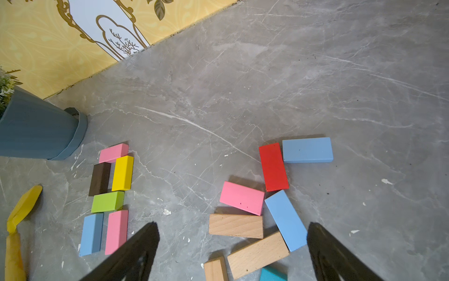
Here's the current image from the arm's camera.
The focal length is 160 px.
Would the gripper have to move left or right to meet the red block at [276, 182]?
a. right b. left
a
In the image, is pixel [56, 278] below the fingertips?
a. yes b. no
a
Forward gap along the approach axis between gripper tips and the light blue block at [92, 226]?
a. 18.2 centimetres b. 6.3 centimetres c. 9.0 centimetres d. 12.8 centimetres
d
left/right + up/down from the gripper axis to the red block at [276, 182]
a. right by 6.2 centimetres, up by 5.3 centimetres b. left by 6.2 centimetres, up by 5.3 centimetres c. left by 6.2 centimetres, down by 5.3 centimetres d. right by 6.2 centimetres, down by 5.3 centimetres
d
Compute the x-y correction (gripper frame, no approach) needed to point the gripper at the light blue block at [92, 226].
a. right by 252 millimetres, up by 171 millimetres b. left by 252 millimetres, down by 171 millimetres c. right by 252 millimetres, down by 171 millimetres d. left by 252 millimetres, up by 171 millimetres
b
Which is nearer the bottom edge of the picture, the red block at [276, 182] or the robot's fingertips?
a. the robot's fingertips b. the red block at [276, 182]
a
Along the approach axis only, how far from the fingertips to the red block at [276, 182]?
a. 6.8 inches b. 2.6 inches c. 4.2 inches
c
